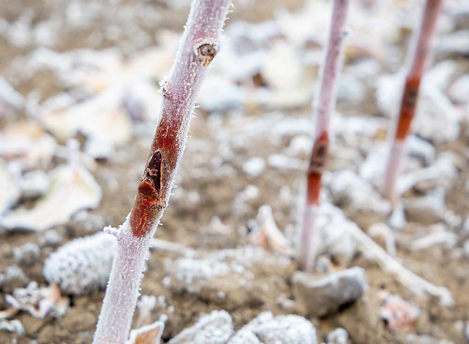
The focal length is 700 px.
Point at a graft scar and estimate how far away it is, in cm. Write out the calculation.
Position in the image: (149, 196)
Opposite edges: (139, 237), (160, 151)
Size in the image = sqrt((160 - 139)^2 + (237 - 151)^2) = 89 px
Real size ≈ 3.3 cm
Distance from the camera = focal length * real size / size in the image = 700 * 3.3 / 89 = 26.0 cm
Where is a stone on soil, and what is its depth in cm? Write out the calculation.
Position in the image: (328, 290)
Opposite edges: (295, 296), (366, 281)
Size in the image = sqrt((366 - 295)^2 + (296 - 281)^2) = 73 px
Real size ≈ 3.6 cm
Distance from the camera = focal length * real size / size in the image = 700 * 3.6 / 73 = 34.5 cm
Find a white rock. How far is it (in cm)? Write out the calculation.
Position in the image: (82, 264)
Opposite edges: (49, 281), (117, 244)
Size in the image = sqrt((117 - 49)^2 + (281 - 244)^2) = 77 px
Real size ≈ 3.8 cm
Distance from the camera = focal length * real size / size in the image = 700 * 3.8 / 77 = 34.5 cm
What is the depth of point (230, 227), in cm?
40.6
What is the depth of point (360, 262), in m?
0.389
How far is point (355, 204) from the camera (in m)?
0.422
